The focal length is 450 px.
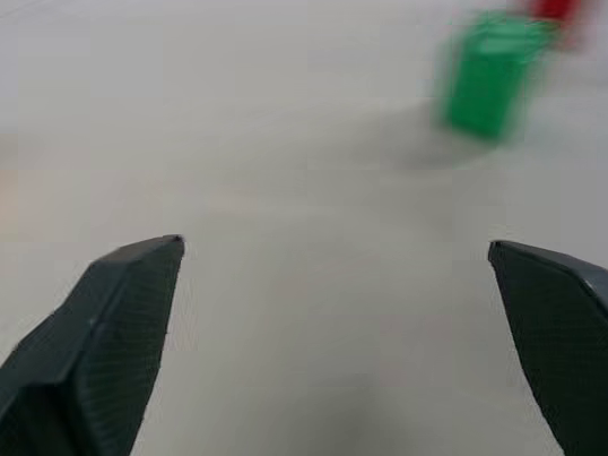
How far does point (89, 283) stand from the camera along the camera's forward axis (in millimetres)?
71

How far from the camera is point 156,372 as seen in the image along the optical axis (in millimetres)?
83

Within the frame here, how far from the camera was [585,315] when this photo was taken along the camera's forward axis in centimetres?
6.8

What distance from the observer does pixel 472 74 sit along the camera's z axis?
0.187 meters

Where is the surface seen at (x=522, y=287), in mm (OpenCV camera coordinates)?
(43, 12, 87)

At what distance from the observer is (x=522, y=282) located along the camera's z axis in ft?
0.284

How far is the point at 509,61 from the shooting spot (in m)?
0.179

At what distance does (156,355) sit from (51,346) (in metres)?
0.025

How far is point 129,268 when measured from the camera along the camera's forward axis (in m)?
0.072

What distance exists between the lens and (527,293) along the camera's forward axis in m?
0.085

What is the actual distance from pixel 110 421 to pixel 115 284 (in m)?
0.020

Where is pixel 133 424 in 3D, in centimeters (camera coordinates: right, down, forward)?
(-2.8, 3.2, 7.2)

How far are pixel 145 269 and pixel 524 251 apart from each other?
7.2 cm

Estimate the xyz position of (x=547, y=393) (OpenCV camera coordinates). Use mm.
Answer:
(42, 29, 77)

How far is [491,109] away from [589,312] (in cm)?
14.1

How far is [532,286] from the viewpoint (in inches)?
3.26
